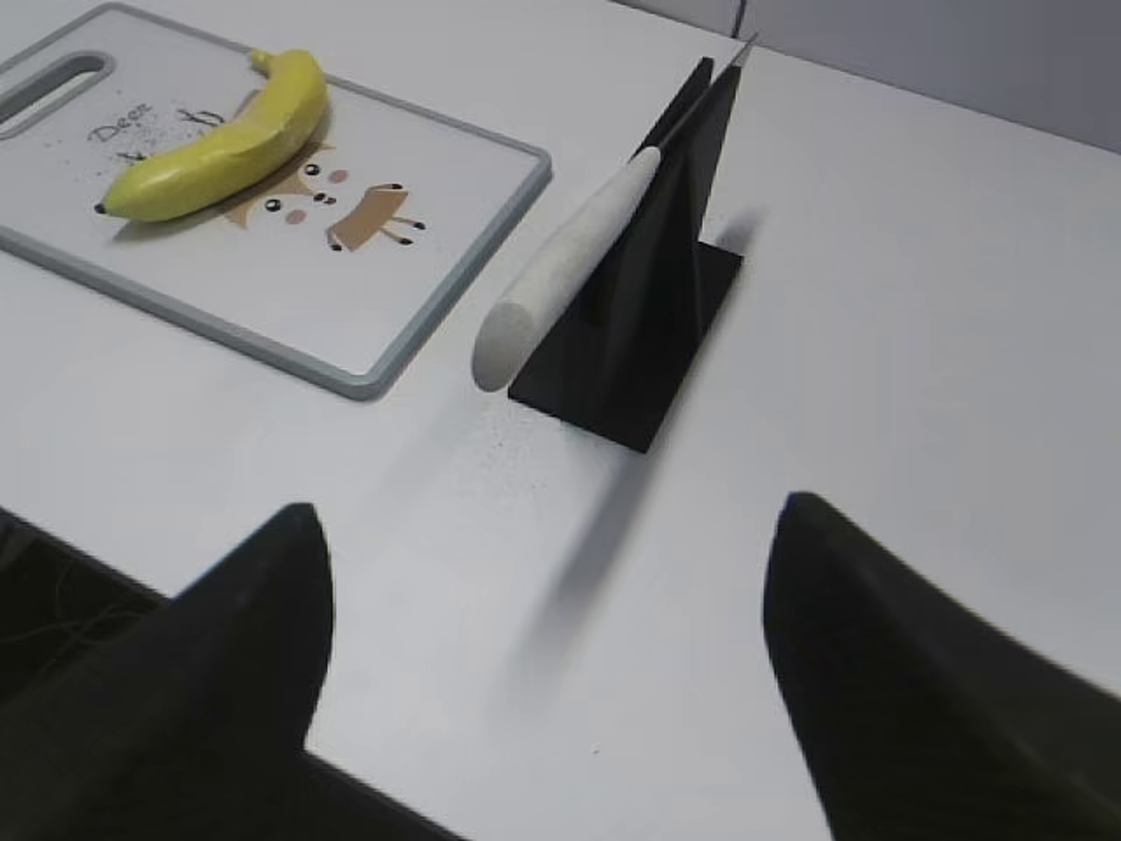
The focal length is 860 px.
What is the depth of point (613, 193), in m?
0.321
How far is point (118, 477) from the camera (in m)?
0.397
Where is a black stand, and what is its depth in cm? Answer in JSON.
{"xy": [608, 368], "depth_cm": 41.2}
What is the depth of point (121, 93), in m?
0.567
